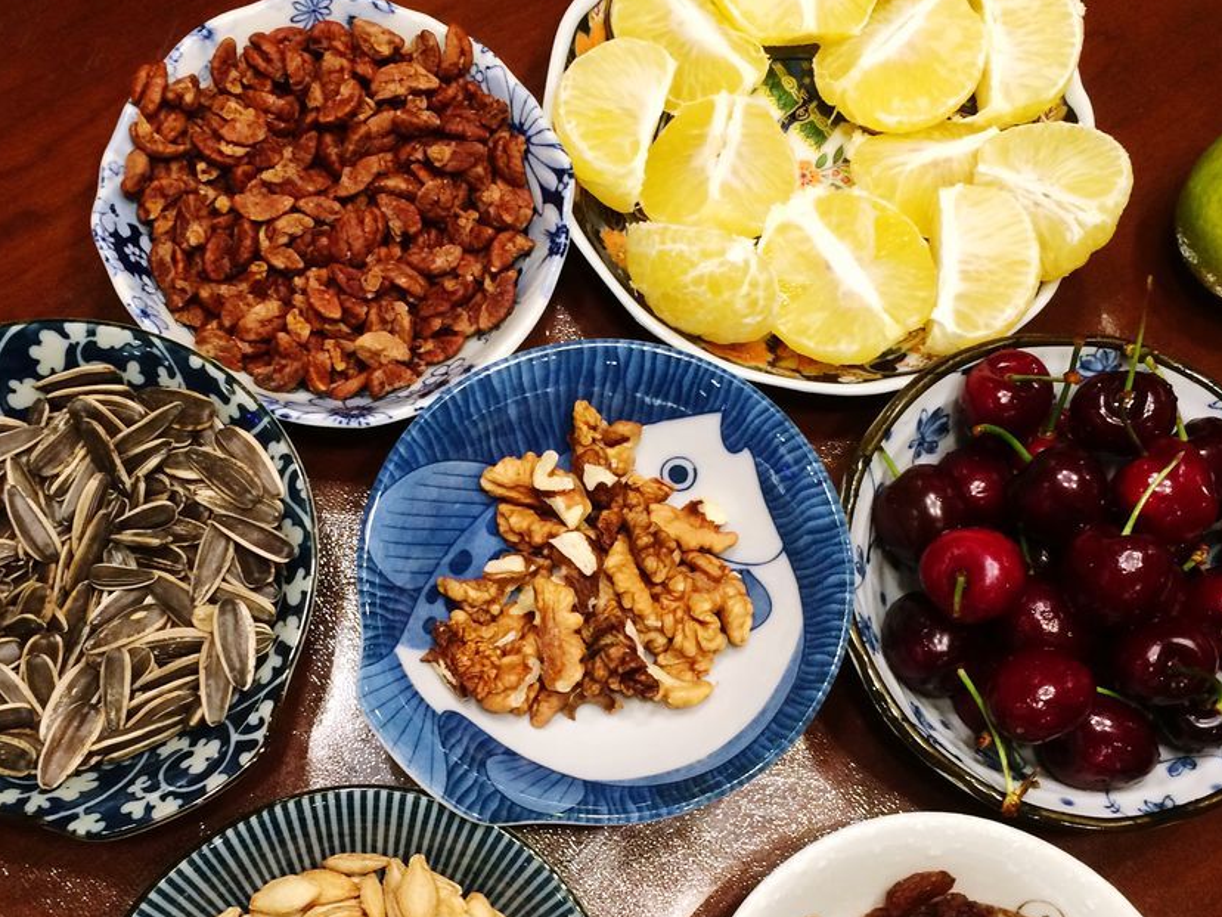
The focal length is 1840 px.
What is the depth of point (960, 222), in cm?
45.0
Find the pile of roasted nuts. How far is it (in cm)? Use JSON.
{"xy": [331, 204], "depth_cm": 44.7}
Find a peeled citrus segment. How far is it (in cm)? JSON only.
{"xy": [844, 275], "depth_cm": 44.5}
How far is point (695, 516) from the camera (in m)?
0.446
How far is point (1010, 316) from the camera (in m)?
0.447
